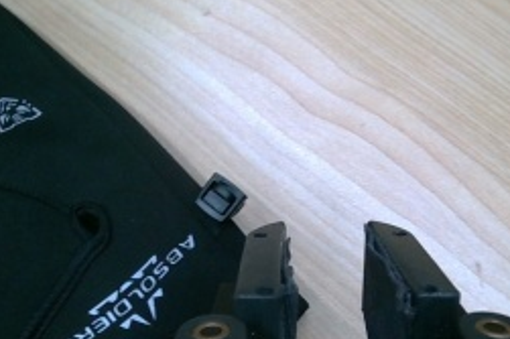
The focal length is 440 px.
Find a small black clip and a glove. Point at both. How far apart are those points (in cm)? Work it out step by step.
Small black clip: at (220, 199), depth: about 15.0 cm
Glove: at (45, 252), depth: about 14.4 cm
Gap across the image: about 5.9 cm
Depth gap = 15.0 - 14.4 = 0.6 cm
Straight-line distance = sqrt(gap across the image^2 + depth gap^2) = sqrt(5.9^2 + 0.6^2) = 5.9 cm
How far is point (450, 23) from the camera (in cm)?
21.4
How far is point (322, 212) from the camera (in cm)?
17.8
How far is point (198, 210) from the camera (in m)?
0.153
